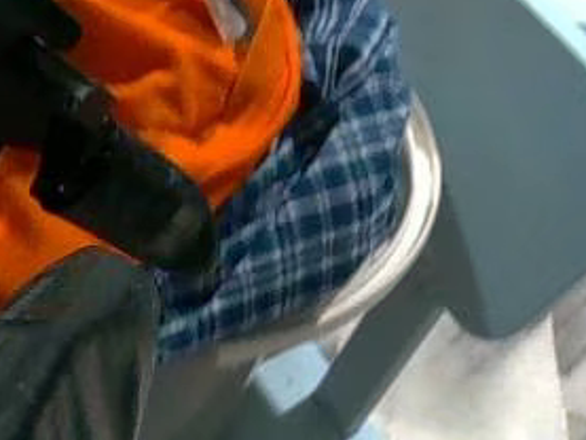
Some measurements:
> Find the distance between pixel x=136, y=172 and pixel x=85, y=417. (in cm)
approx. 18.7 cm
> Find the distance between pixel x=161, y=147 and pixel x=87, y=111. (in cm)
approx. 9.4 cm
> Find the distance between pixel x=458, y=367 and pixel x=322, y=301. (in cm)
approx. 76.6 cm
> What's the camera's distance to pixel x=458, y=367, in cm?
approx. 109.5 cm
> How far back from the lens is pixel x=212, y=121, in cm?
approx. 34.0 cm
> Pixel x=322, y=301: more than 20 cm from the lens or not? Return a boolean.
true
